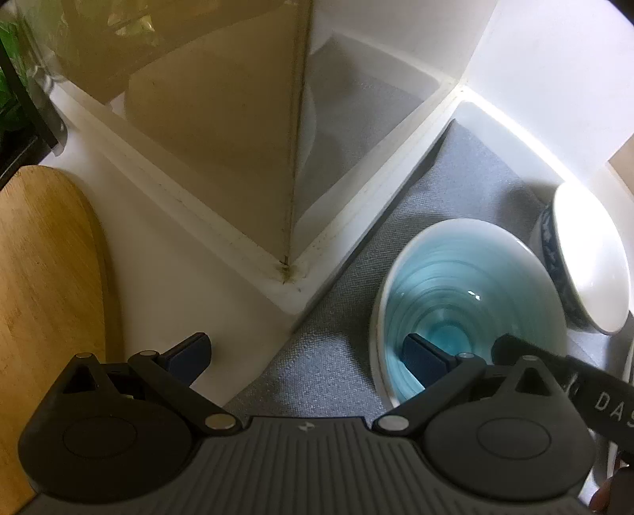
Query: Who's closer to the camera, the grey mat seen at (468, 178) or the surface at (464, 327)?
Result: Closer: the surface at (464, 327)
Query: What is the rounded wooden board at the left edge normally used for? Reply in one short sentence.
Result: It is normally used for cutting or serving food.
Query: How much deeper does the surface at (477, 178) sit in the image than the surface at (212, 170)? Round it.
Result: The gap is 4 inches.
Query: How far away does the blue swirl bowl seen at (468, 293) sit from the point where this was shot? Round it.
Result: Close to 6 inches.
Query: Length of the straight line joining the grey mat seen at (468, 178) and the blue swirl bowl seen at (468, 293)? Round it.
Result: Estimated: 4 inches.
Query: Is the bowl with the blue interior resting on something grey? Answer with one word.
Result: Yes
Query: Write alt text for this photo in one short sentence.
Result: A black two-fingered gripper reaches toward bowls on a grey cloth-like surface, with a wooden board off to the left.
